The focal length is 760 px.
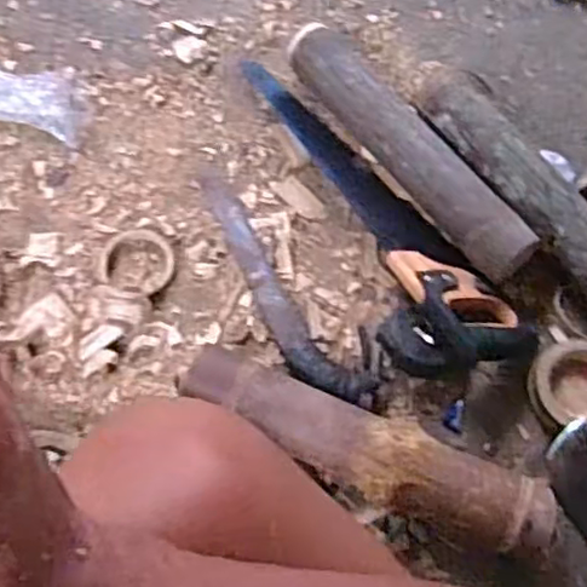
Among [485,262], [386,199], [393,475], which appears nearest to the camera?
[393,475]

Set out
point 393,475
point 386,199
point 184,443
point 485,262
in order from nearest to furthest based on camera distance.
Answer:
point 184,443
point 393,475
point 485,262
point 386,199

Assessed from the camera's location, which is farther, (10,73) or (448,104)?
(10,73)

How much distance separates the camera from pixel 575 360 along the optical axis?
725 millimetres

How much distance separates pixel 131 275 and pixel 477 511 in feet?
1.37

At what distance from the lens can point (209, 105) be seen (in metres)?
0.89

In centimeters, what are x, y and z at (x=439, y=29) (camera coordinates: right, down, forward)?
(18.4, -33.3, 91.3)

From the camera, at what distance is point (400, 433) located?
0.68 metres

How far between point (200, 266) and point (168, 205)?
0.09 metres

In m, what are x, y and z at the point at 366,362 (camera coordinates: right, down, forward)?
(0.074, 0.068, 0.771)

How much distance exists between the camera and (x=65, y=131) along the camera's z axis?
88.3 cm

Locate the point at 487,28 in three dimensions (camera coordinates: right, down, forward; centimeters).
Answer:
(24.6, -33.7, 91.5)

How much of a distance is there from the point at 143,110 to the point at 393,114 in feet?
0.98

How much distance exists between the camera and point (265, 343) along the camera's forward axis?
785 millimetres

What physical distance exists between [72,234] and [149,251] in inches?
3.41

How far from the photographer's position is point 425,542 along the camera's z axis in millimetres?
720

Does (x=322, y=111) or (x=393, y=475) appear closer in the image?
(x=393, y=475)

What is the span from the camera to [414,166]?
2.547 feet

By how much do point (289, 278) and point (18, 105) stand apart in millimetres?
380

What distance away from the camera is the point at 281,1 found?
3.039ft

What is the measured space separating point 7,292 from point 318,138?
1.215 ft

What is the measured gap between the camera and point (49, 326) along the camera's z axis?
2.602 ft
